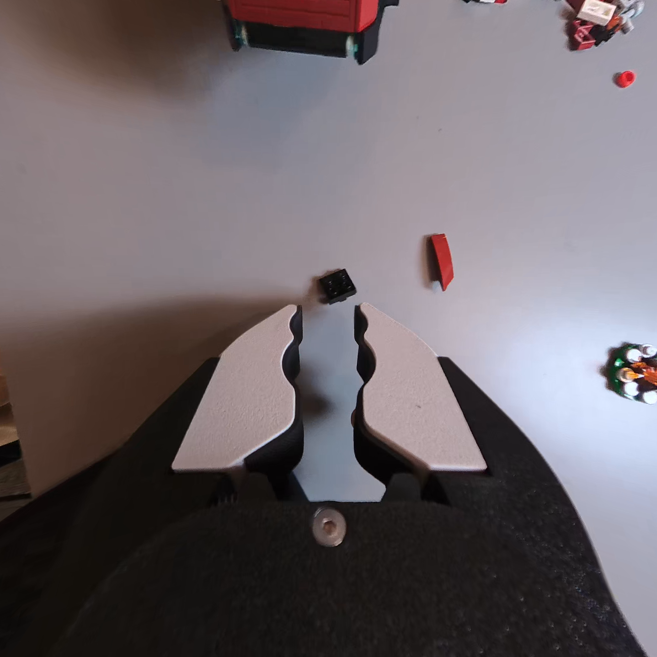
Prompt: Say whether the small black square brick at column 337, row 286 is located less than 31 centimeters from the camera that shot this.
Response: yep

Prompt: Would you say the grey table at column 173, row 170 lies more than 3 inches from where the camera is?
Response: yep

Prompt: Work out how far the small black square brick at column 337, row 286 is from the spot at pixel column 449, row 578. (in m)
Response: roughly 0.130 meters

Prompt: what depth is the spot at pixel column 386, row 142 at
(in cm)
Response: roughly 16.2 centimeters

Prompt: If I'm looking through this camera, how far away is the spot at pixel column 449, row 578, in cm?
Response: roughly 4.4 centimeters

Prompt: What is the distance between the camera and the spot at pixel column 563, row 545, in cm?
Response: roughly 5.1 centimeters

